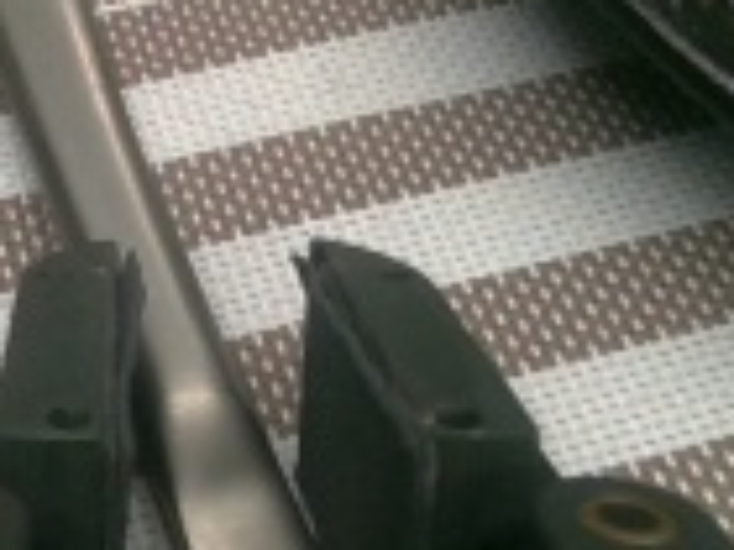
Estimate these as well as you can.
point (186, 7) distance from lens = 13.5 cm
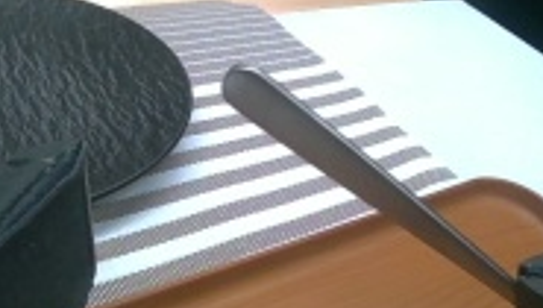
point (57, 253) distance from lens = 8.6 cm
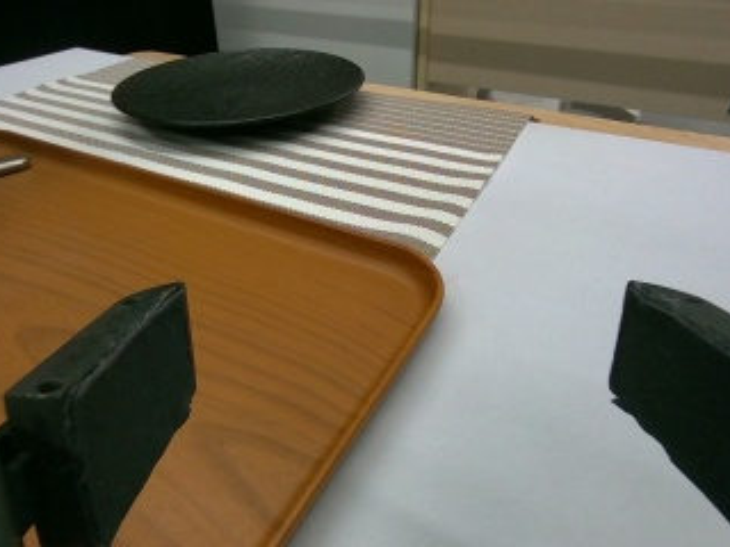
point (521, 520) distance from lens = 14.3 cm
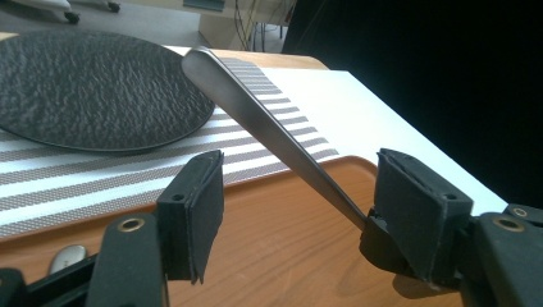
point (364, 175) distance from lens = 34.0 cm
